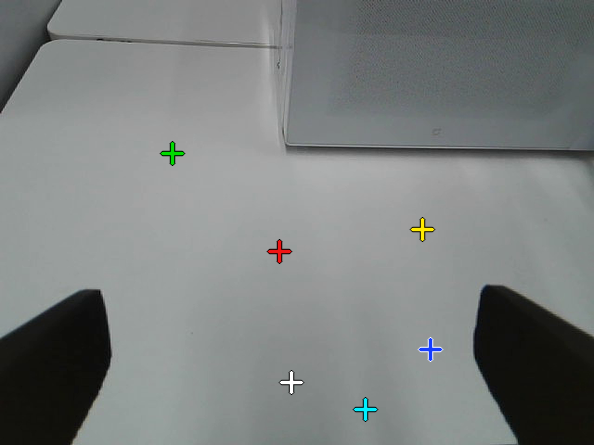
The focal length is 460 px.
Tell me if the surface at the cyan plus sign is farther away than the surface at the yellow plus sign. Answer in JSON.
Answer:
{"value": false}
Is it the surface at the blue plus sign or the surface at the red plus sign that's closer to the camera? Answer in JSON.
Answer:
{"value": "surface at the blue plus sign"}
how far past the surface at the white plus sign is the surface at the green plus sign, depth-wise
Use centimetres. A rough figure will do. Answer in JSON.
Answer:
{"value_cm": 14}
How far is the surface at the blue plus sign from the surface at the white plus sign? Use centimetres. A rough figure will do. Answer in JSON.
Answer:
{"value_cm": 10}
